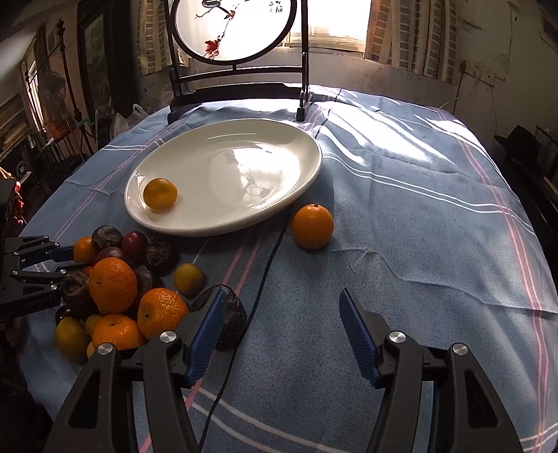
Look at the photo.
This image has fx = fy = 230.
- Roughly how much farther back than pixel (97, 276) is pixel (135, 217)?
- The depth gap between pixel (97, 276) and the farther pixel (135, 217) is 7.2 cm.
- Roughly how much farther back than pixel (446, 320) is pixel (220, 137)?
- The depth gap between pixel (446, 320) and the farther pixel (220, 137) is 21.2 cm.
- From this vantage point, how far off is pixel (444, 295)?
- The depth of pixel (444, 295) is 15.5 cm.
